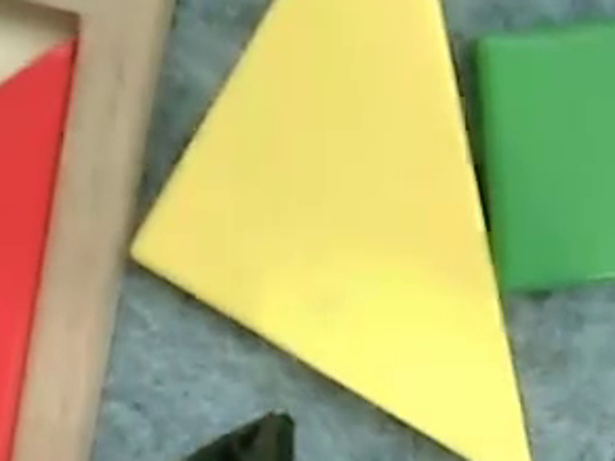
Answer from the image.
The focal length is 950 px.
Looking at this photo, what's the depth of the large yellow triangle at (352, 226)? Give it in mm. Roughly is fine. 130
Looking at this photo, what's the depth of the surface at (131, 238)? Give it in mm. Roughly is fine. 140
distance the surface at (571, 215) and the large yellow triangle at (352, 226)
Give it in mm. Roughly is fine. 30
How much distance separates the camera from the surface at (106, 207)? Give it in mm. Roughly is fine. 132
